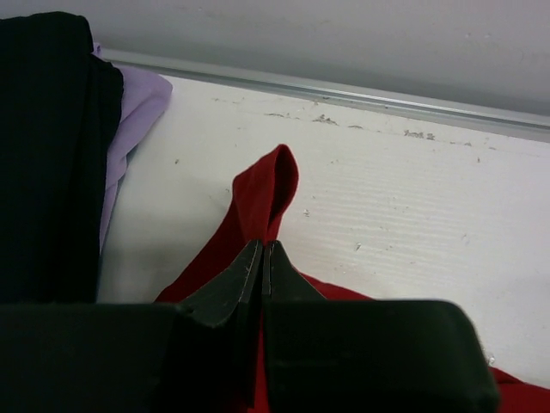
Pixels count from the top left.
**Question:** What is the depth value of the metal rail seen at (344,90)? (Unit: inches)
**Answer:** 11.6

**Question:** Say the depth of the spot at (424,169). (Unit: inches)
**Answer:** 10.3

**Question:** How far apart, point to point, are the spot at (426,44) and the metal rail seen at (344,90)? (Unit: inches)
**Answer:** 2.9

**Question:** What's the camera depth reading for the spot at (148,31)? (Unit: inches)
**Answer:** 11.5

